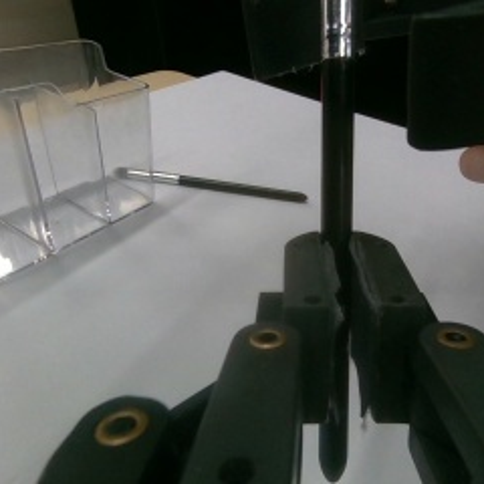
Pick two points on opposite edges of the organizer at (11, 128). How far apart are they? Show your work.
Physical span ≈ 12.2 cm
Edges: (1, 51), (26, 268)
Span in the image = √((26 − 1)² + (268 − 51)²) = 218 px
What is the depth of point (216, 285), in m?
0.261
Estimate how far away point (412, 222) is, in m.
0.349
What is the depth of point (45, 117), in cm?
21.9
